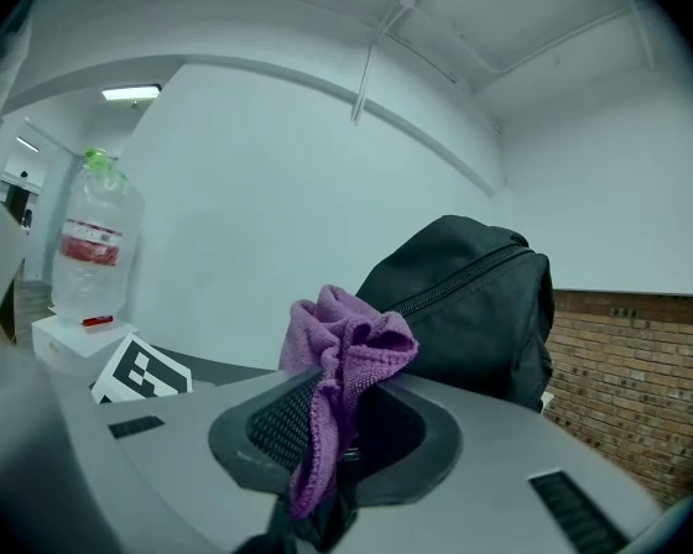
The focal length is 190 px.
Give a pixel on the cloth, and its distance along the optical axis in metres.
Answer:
[345,340], 0.100 metres

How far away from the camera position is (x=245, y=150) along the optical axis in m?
0.608

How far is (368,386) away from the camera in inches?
3.23

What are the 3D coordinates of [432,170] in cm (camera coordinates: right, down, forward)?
(53.4, -65.4, 99.6)

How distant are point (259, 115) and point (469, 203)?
1.373m

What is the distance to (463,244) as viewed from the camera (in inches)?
5.95

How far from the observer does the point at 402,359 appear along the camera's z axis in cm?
8.7

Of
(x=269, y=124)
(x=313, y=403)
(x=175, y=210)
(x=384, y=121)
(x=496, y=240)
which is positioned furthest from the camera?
(x=384, y=121)

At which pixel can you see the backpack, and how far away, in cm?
(469, 303), 12.1 cm

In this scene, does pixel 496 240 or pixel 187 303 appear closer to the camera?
pixel 496 240

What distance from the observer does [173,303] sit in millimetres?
528

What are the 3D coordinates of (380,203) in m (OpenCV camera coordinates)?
(0.164, -0.351, 0.845)

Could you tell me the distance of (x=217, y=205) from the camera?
0.581 metres

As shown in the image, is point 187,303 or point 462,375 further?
point 187,303

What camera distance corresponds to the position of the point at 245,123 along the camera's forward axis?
597 millimetres

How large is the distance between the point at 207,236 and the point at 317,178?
49.9cm

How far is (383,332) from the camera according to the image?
0.096 metres

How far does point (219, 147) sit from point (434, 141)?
3.926 feet

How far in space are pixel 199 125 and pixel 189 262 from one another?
603mm
